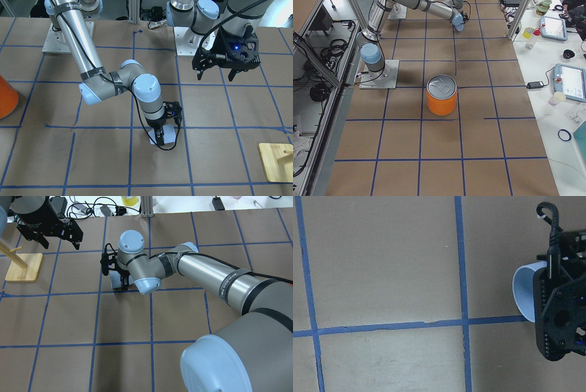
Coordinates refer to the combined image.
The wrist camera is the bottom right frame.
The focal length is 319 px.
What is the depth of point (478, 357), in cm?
49.6
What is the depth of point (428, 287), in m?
0.484
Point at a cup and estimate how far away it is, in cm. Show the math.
Pixel: (524, 288)
Edge pixels: (521, 312), (531, 264)
Size in the image = √((531 - 521)² + (312 - 264)²) = 49 px
True size ≈ 7.0 cm
Distance = focal length × true size / size in the image = 319 × 7.0 / 49 = 45.6 cm
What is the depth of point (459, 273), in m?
0.478
